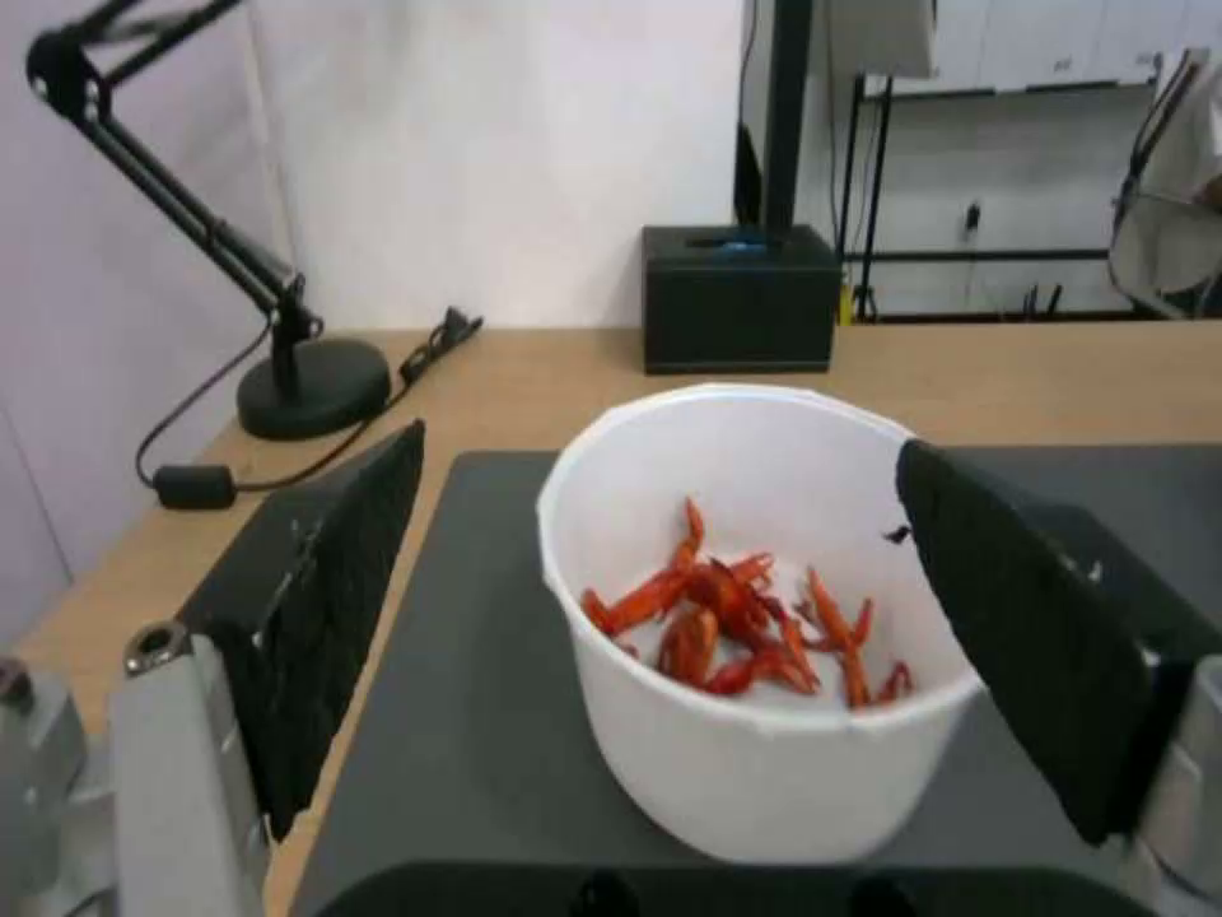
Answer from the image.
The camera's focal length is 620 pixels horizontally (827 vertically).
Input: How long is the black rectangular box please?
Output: 20.0 cm
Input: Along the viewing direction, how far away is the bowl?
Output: 23.5 cm
